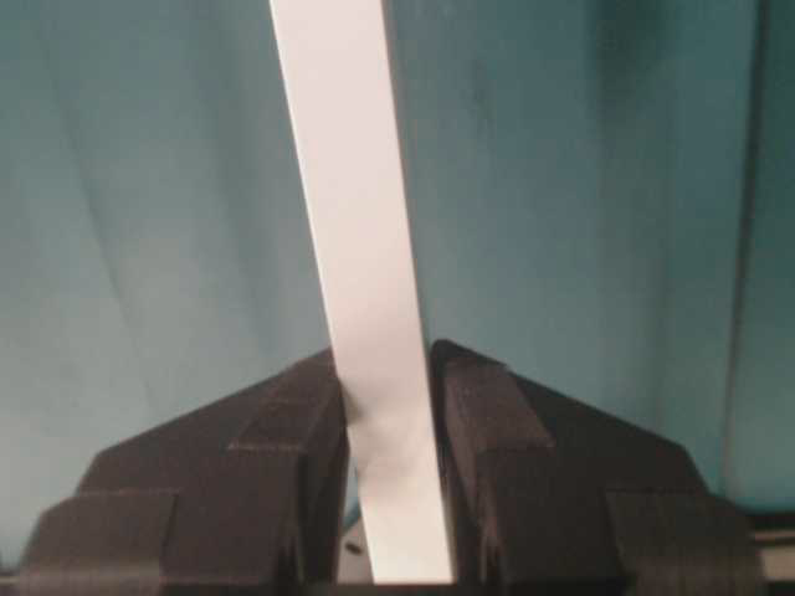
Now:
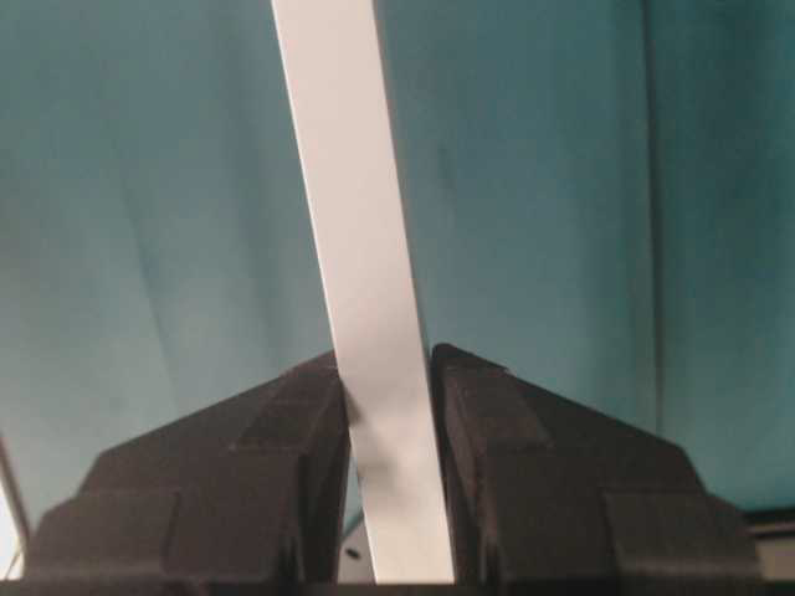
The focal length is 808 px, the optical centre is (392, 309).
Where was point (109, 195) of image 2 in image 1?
[43, 113]
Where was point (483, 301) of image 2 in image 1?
[520, 256]
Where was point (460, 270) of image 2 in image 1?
[492, 217]
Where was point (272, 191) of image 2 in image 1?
[252, 112]
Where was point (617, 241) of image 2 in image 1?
[699, 186]
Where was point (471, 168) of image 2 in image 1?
[512, 85]
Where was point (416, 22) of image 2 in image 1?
out of view
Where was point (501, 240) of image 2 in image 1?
[546, 180]
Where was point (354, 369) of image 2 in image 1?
moved
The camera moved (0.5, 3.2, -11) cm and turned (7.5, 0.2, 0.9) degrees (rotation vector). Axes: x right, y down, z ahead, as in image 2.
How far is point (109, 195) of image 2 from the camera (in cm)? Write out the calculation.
Same point in image 1: (43, 113)
Lens distortion: small
With the camera's turn undone = (43, 113) rotated by (-7.5, -0.2, -0.9) degrees = (45, 227)
Parallax in x = 45 − 109 = -64 px
Pixels from centre = 45 − 392 = -347 px
Depth = (focal length × move right − pixels from centre × move ahead) ÷ parallax = (808 × 0.5 − (-347) × (-11)) ÷ (-64) = (404 − 3817) ÷ (-64) = -3413 ÷ (-64) = 53.3 cm
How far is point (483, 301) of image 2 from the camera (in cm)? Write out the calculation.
Same point in image 1: (520, 256)
Lens distortion: small
With the camera's turn undone = (520, 256) rotated by (-7.5, -0.2, -0.9) degrees = (517, 360)
Parallax in y = 360 − 301 = 59 px
Pixels from centre = 360 − 309 = 51 px
Depth = (focal length × move down − pixels from centre × move ahead) ÷ parallax = (808 × 3.2 − 51 × (-11)) ÷ 59 = (2585.6 − (-561)) ÷ 59 = 3146.6 ÷ 59 = 53.3 cm
